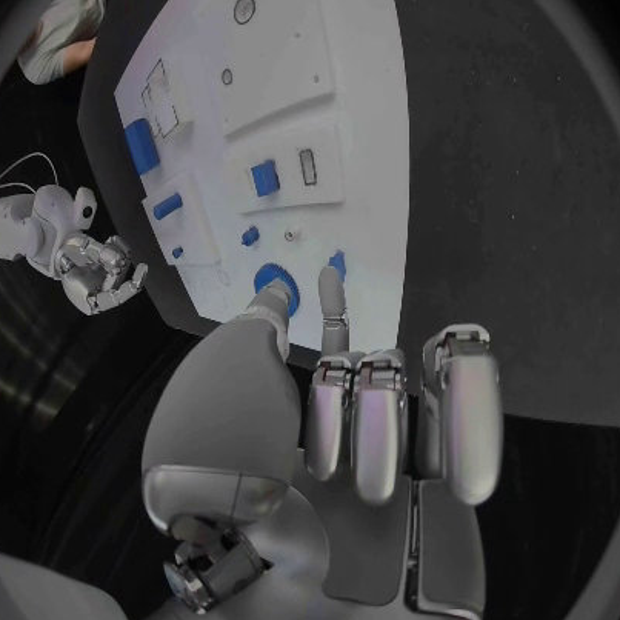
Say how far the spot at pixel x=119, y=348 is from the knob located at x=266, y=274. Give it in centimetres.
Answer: 121.2 centimetres
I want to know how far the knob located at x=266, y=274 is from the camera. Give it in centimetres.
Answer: 23.3 centimetres
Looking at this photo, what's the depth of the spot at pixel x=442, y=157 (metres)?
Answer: 0.119 metres
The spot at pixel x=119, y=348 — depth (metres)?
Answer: 0.873 metres
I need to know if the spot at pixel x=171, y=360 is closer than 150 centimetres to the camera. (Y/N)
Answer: Y
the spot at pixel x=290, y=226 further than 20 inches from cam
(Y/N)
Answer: N
